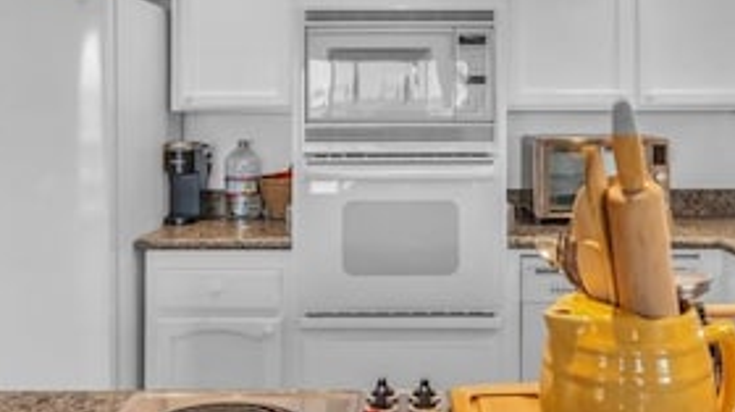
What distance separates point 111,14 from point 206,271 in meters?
0.88

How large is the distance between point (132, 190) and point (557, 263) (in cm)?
228

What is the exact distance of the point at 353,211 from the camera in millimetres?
2822

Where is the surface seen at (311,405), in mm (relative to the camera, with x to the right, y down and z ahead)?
(-71, 254, 1148)

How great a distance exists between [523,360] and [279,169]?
1227 mm

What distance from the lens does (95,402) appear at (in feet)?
3.99

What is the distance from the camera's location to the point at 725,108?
3.16 meters

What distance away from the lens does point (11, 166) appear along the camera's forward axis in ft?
8.72

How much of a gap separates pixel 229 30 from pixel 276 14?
0.59 feet

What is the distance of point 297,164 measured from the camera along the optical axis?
2832 millimetres

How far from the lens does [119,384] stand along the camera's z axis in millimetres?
2801

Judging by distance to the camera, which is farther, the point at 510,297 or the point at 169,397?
the point at 510,297

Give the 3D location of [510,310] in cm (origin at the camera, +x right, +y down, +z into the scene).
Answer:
(48, 34, 287)

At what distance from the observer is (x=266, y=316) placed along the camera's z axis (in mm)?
2884

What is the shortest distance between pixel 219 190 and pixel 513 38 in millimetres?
1298

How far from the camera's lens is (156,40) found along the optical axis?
307 centimetres

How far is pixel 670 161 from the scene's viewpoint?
3.23m

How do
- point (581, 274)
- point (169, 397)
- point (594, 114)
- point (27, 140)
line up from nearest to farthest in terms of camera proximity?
point (581, 274), point (169, 397), point (27, 140), point (594, 114)

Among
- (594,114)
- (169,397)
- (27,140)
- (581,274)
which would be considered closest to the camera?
(581,274)

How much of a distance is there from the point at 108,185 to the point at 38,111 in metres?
0.31

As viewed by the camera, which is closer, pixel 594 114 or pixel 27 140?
pixel 27 140

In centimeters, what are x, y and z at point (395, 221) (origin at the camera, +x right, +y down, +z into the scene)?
(9, 5, 282)
